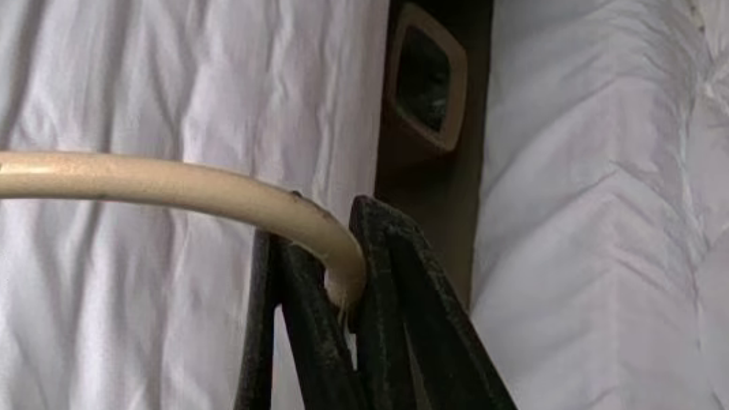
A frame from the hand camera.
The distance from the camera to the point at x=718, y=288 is 1.15 metres.
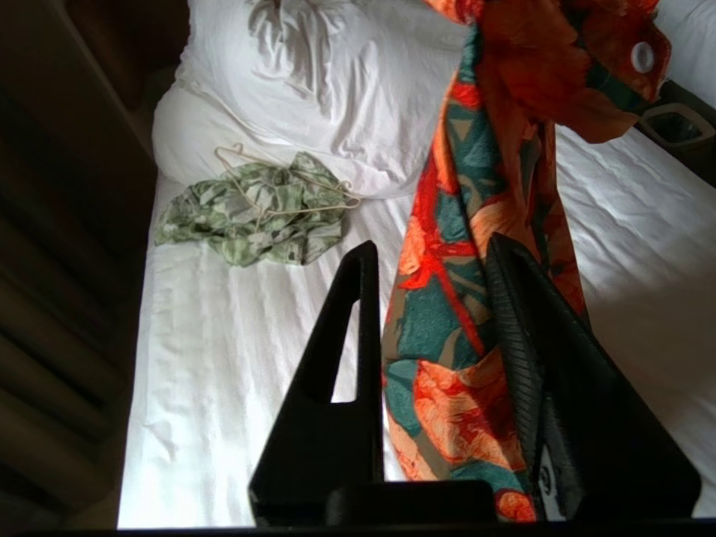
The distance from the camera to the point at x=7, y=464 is 1.21 metres.
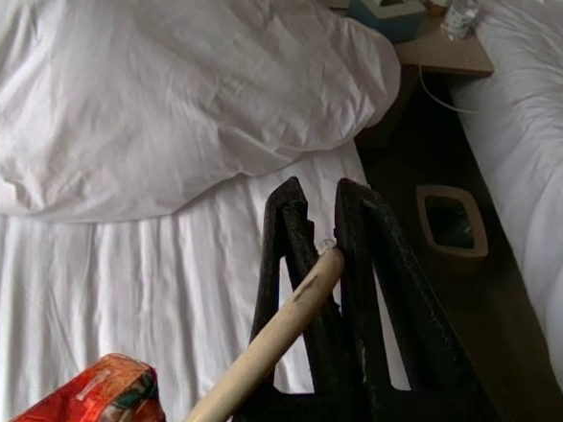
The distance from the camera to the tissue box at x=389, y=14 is 1.48 metres.
